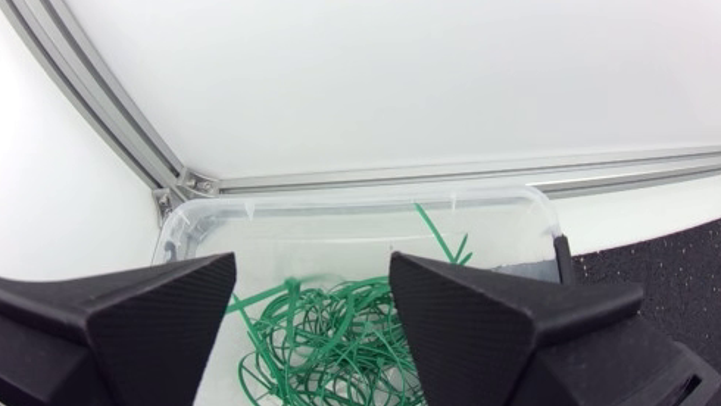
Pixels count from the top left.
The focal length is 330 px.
nearest pick (pixel (543,78), pixel (528,133)):
Pixel (543,78)
distance camera to pixel (196,362):
3 inches
proximity winner pixel (381,171) vs pixel (293,53):
Pixel (293,53)
pixel (356,118) distance to camera:
13 inches
pixel (33,128) camera depth:
7 inches
